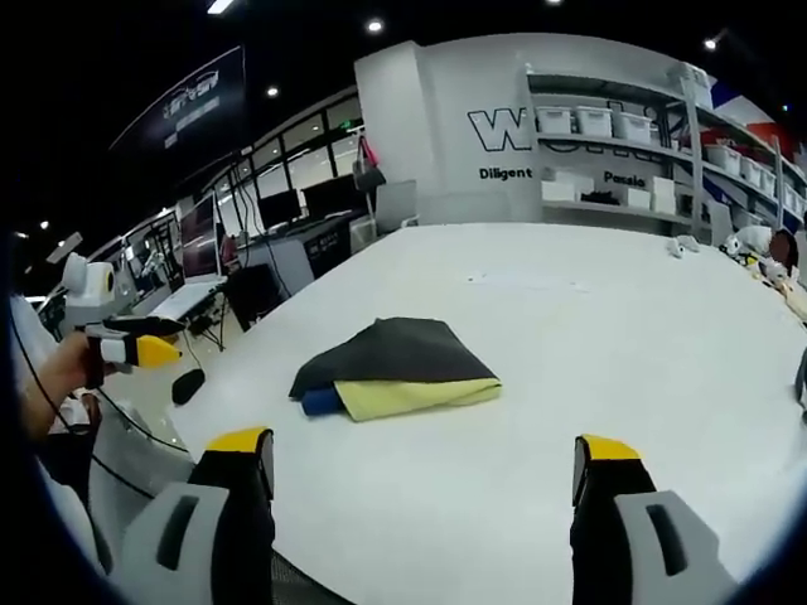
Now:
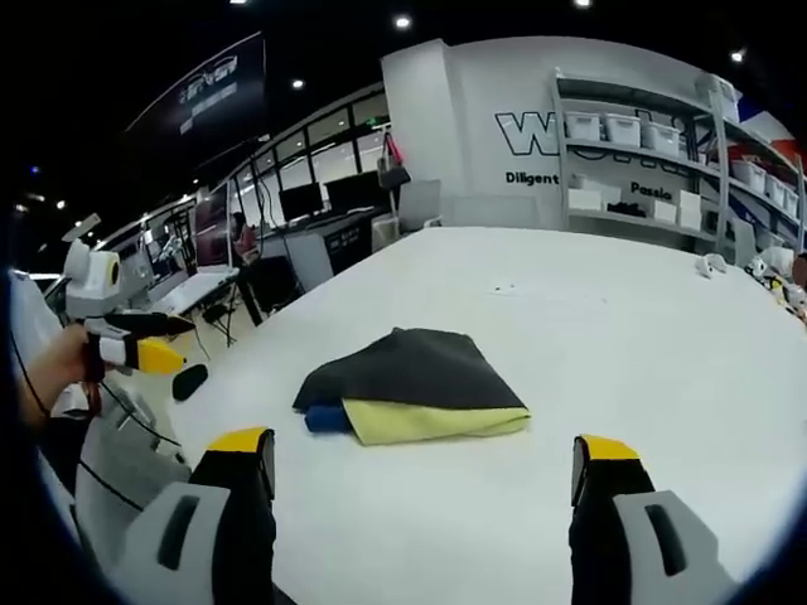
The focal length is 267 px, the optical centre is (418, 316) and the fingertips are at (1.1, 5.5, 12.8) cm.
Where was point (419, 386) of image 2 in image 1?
[402, 366]
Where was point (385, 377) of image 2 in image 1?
[371, 360]
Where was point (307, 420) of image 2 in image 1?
[303, 405]
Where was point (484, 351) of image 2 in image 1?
[458, 332]
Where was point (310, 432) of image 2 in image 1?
[306, 416]
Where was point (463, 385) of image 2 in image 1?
[440, 361]
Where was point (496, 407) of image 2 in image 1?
[470, 379]
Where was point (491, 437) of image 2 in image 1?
[468, 406]
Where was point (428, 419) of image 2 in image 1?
[411, 393]
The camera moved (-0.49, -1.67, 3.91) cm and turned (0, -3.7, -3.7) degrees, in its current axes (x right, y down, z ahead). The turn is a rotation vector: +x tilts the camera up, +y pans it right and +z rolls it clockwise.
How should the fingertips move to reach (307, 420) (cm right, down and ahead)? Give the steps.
Match in image 1: (303, 405)
Lens distortion: too large to triangulate
Depth by eye ≈ 27.4 cm
Right of the camera ≈ -13.0 cm
Down from the camera ≈ 12.2 cm
From the fingertips = (right, down, depth) − fingertips = (-13.0, 12.2, 27.4) − (1.1, 5.5, 12.8) = (-14.1, 6.7, 14.6) cm
Would the fingertips close on that exact spot? no
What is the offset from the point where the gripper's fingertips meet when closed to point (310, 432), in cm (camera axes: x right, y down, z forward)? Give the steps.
Match in image 1: (306, 416)
Lens distortion: too large to triangulate
Depth by eye ≈ 28.0 cm
Right of the camera ≈ -13.0 cm
Down from the camera ≈ 14.1 cm
From the fingertips = (right, down, depth) − fingertips = (-13.0, 14.1, 28.0) − (1.1, 5.5, 12.8) = (-14.1, 8.6, 15.2) cm
Would the fingertips close on that exact spot? no
